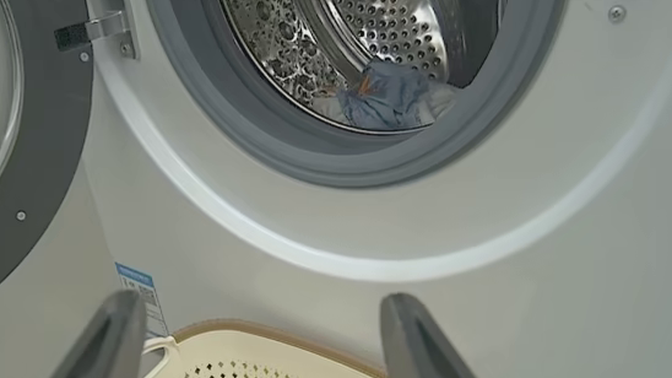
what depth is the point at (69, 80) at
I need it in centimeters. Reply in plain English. Measured from the camera, the point at (69, 80) is 51.9 centimetres away.
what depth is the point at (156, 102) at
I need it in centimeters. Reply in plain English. Measured from the camera, the point at (156, 102) is 58.0 centimetres away.
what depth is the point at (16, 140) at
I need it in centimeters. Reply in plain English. Measured from the camera, the point at (16, 140) is 47.5 centimetres away.
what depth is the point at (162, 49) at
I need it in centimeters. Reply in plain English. Measured from the camera, the point at (162, 49) is 55.2 centimetres away.
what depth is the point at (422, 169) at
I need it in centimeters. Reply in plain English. Measured from the camera, the point at (422, 169) is 47.3 centimetres away.
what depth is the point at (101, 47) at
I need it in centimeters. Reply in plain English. Measured from the camera, the point at (101, 47) is 55.9 centimetres away.
